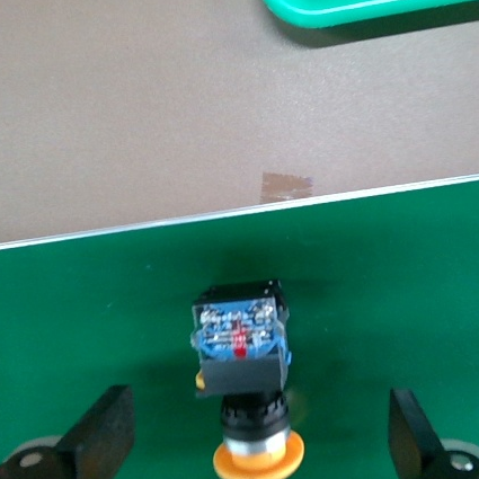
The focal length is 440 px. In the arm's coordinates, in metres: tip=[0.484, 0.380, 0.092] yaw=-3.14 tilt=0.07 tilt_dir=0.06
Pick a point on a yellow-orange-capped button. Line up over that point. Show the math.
Yellow-orange-capped button: pixel (242, 346)
Spot straight below the gripper: (264, 399)
Gap right in the picture: about -0.006 m
Gap up in the picture: about 0.023 m
Picture right, in the arm's axes = (cos(yaw), sin(yaw)) = (cos(-3.14), sin(-3.14)) = (-1.000, -0.002)
Picture up, in the arm's axes = (-sin(yaw), cos(yaw)) = (0.002, -1.000)
Move = gap right * picture right + gap up * picture up = -0.006 * (-1.000, -0.002) + 0.023 * (0.002, -1.000) = (0.006, -0.023) m
New position = tip + move = (0.484, 0.380) + (0.006, -0.023) = (0.490, 0.357) m
Distance to move = sqrt(0.006^2 + (-0.023)^2) = 0.024 m
Lined up already (within 0.02 m)? 0.024 >= 0.02, so no
